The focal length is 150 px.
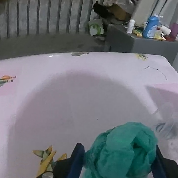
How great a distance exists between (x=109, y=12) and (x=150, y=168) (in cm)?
167.5

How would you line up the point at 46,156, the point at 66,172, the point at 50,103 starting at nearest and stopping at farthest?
the point at 66,172, the point at 46,156, the point at 50,103

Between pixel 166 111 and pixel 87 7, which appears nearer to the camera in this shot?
pixel 166 111

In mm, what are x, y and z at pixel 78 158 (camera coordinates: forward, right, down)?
(99, -9, 48)

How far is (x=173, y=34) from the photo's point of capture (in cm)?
103.7

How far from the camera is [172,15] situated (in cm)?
119.2

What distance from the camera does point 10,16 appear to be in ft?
5.658

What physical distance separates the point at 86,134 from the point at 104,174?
119mm

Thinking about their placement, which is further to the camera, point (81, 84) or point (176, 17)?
point (176, 17)

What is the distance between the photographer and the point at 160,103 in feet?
0.909

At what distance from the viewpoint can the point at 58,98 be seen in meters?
0.260

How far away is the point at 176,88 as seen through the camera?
1.088 ft

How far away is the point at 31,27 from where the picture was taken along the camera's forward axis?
1.926 meters

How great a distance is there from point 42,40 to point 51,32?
1.120ft

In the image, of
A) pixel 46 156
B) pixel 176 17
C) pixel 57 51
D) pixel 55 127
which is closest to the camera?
pixel 46 156

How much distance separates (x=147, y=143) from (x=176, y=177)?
3.2 cm

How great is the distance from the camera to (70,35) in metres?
1.994

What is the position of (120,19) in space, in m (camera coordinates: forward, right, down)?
(1.388, 0.288, -0.713)

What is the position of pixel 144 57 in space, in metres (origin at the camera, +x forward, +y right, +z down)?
(0.435, 0.165, -0.099)

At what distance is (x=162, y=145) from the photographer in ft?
0.644

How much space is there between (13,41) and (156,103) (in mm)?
2004

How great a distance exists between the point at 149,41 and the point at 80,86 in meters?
0.821

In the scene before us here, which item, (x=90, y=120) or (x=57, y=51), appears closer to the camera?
(x=90, y=120)
